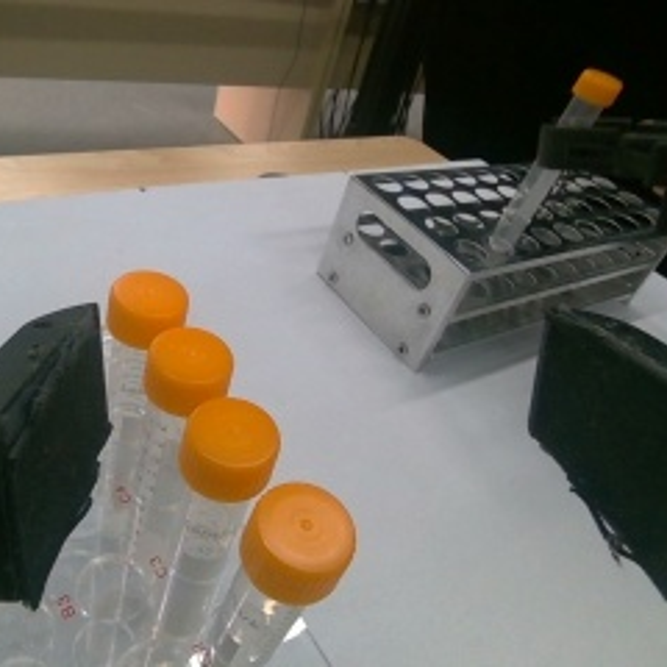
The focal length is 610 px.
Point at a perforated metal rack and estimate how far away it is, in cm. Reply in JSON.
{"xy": [440, 293], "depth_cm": 32.3}
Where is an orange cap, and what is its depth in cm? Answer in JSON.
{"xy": [295, 548], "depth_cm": 11.0}
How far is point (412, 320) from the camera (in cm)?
34.4
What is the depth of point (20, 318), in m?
0.32
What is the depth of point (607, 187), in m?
0.45
